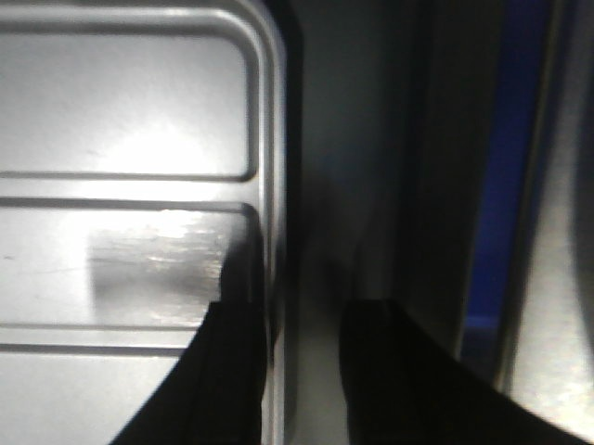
Between the point at column 18, row 373 and the point at column 37, row 52, the more distant from the lens is the point at column 18, row 373.
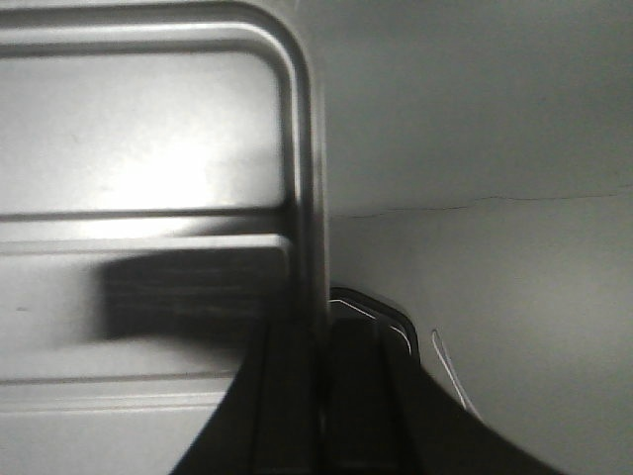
Between the point at column 617, row 419 and the point at column 305, row 376, the more distant from the lens is the point at column 617, row 419.
